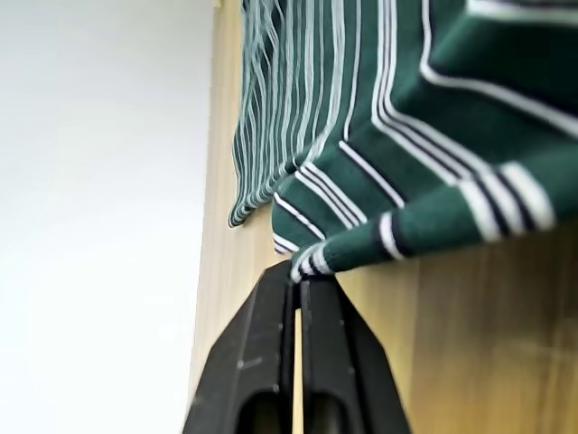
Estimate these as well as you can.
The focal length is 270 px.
**Please tell me the depth of the surface at [162, 173] as seen from the camera. Give it in m. Just the number.**
0.657

**Please tell me the depth of the surface at [144, 261] as seen from the camera. Give it in m. Just the number.**
0.629

**Please tell me the depth of the surface at [120, 412] as seen from the camera. Give it in m. Just the number.**
0.589

**Please tell me the depth of the surface at [476, 128] as seen from the camera. Give it in m. Just the number.**
0.076

**Please tell me the depth of the surface at [121, 353] as seen from the camera. Give it in m. Just the number.**
0.596

